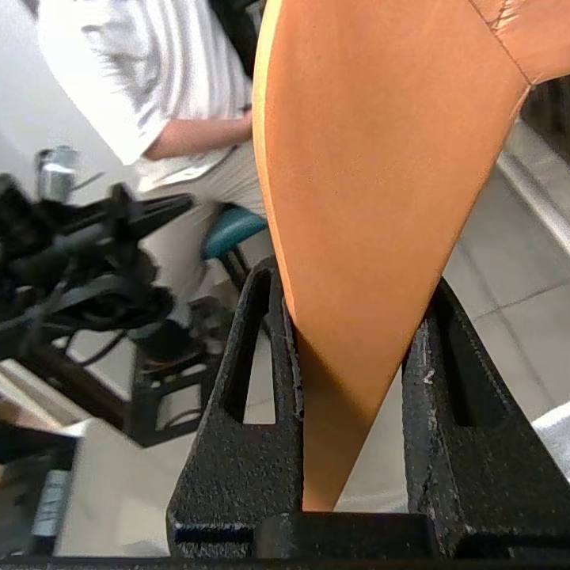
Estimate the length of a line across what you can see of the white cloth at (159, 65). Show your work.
Physical size ≈ 40.6 cm
Opposite edges: (80, 110), (222, 31)
Size in pixels = √((222 − 80)² + (110 − 31)²) = 162 px
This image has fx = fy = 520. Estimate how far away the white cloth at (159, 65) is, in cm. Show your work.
Distance = focal length × physical size / size in pixels = 520 × 40.6 / 162 = 130.3 cm
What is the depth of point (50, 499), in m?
0.311
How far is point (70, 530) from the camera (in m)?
0.310
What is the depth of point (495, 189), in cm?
187.4
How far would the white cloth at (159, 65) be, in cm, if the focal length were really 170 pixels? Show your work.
Distance = focal length × physical size / size in pixels = 170 × 40.6 / 162 = 42.6 cm
